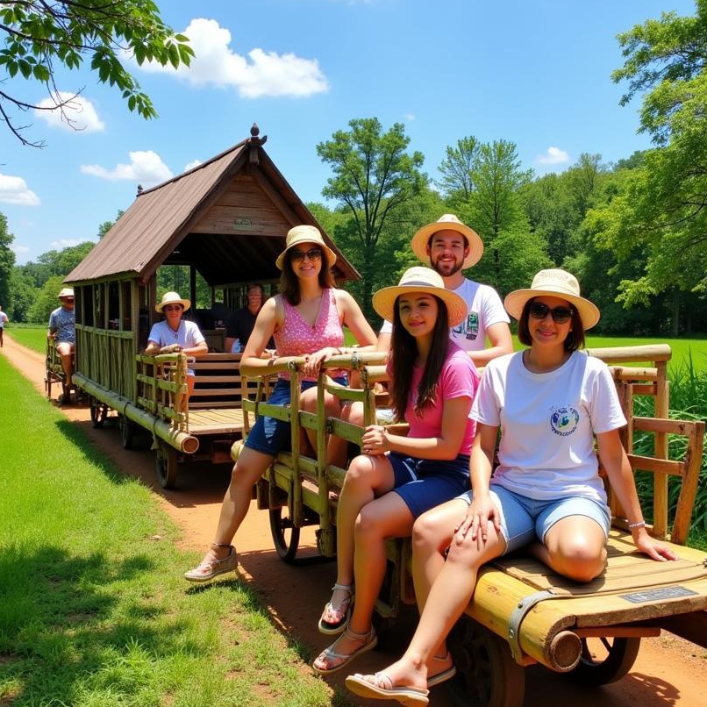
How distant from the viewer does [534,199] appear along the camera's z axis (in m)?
72.1

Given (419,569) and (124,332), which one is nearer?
(419,569)

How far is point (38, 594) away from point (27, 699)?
1.55 meters

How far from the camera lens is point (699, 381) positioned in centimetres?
802

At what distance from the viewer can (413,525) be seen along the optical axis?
351 cm

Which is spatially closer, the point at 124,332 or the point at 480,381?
the point at 480,381

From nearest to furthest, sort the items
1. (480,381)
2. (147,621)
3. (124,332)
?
(480,381) → (147,621) → (124,332)

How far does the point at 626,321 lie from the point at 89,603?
61.6 meters

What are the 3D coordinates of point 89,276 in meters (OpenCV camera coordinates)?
(-4.96, -1.45, 13.34)

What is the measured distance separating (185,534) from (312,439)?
102 inches

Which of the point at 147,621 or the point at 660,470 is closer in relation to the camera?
the point at 660,470

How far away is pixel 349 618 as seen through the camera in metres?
3.93

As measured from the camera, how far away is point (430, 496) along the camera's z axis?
146 inches

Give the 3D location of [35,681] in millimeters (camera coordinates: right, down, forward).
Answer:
(-1728, 1781, 3883)

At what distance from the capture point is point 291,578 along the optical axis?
5.74m

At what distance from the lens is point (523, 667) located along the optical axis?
11.7ft

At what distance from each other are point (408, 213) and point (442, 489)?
177ft

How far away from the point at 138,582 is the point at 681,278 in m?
13.1

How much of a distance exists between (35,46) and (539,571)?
19.5 feet

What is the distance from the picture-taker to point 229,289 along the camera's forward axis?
15498 millimetres

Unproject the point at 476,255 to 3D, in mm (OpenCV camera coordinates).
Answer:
(892, -709, 5086)

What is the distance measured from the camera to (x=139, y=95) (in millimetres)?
6401

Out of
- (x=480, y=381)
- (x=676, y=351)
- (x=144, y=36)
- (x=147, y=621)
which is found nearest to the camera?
(x=480, y=381)
